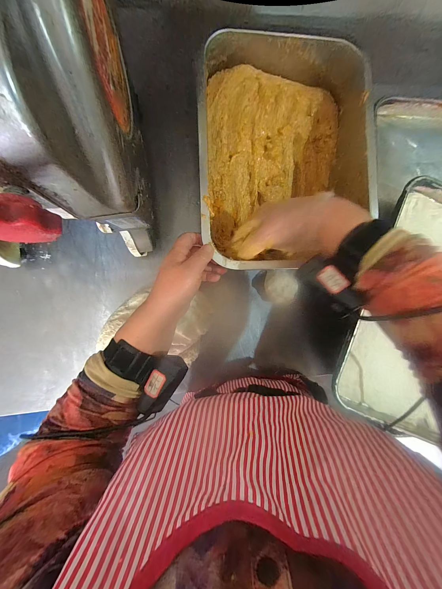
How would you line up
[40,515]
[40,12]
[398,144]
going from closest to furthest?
[40,12] → [40,515] → [398,144]

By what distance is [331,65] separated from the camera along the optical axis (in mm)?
363

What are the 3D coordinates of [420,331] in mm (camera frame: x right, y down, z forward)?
(178, 33, 198)

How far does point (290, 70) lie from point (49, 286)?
57.6 centimetres

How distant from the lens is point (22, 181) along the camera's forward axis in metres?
0.138

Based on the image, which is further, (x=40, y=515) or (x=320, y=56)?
(x=320, y=56)

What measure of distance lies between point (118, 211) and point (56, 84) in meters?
0.086

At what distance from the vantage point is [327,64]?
0.366m

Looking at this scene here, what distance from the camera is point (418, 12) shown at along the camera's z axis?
0.546 m

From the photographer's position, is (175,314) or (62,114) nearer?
(62,114)

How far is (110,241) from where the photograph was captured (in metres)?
0.447

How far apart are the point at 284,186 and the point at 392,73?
1.276ft

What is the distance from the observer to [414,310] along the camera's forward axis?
0.195m

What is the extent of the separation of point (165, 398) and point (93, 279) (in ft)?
1.009

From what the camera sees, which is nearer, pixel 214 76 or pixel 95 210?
pixel 95 210

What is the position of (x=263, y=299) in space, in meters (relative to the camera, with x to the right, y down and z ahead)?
(0.090, 0.010, 0.467)

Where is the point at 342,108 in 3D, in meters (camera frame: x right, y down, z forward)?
(0.208, -0.316, 0.379)

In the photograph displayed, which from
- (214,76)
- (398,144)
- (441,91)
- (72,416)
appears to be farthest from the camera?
(441,91)

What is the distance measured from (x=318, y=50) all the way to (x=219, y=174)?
0.246 meters

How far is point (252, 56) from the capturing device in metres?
0.348

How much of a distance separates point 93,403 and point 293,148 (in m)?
0.503

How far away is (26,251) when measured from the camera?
1.383 feet

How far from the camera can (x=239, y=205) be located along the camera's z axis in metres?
0.411
